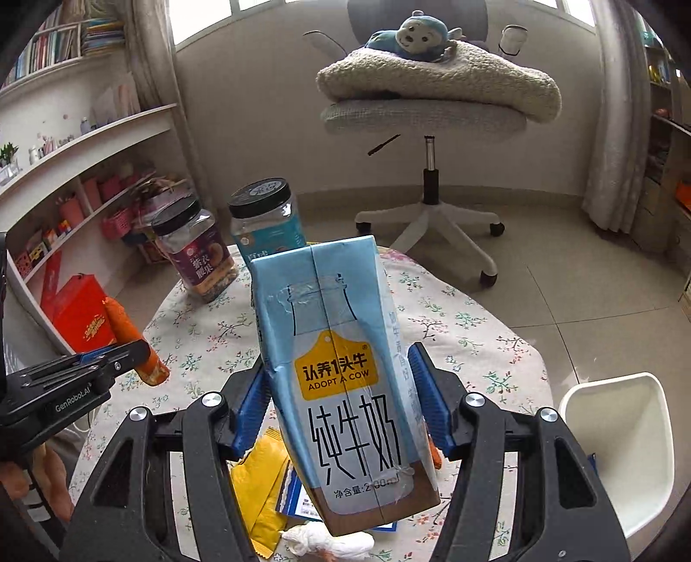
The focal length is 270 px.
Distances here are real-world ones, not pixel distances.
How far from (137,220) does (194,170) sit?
0.380m

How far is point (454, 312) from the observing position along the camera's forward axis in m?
0.369

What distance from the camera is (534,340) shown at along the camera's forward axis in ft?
1.785

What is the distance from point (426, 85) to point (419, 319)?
443 millimetres

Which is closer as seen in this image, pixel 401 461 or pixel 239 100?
pixel 401 461

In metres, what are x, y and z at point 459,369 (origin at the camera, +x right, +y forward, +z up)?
(0.128, 0.268, -0.098)

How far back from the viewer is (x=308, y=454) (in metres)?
0.080

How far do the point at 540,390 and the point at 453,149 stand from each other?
1.095 m

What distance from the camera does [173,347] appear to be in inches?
13.95

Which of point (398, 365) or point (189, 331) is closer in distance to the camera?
point (398, 365)

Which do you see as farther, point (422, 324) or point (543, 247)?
point (543, 247)

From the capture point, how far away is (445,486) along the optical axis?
0.174 metres

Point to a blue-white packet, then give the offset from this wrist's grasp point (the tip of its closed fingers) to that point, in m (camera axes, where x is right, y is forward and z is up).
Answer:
(298, 493), offset (-0.041, 0.040, -0.140)

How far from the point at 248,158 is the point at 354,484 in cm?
134.6

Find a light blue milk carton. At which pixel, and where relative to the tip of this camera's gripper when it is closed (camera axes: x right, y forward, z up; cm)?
[341,368], offset (-0.2, -3.8, 0.6)

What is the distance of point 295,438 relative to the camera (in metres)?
0.082

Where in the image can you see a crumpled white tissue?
(324, 541)

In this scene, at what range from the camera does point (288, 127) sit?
3.398 ft

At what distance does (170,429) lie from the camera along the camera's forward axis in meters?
0.063

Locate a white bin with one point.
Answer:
(622, 450)

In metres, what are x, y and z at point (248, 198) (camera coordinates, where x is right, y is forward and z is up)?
(-0.133, 0.337, 0.115)
